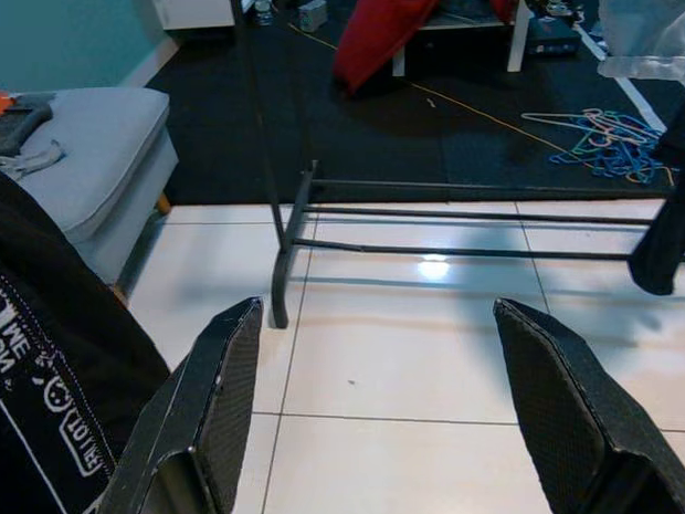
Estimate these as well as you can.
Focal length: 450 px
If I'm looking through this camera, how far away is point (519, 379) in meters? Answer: 0.100 m
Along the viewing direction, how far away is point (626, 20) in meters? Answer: 0.522 m
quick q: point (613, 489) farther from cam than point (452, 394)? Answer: no
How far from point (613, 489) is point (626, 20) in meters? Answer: 0.625 m
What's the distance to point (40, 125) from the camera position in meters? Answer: 0.985 m
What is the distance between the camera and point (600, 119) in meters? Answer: 1.455 m
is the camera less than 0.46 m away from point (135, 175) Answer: no
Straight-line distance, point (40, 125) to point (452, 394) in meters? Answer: 1.049 m
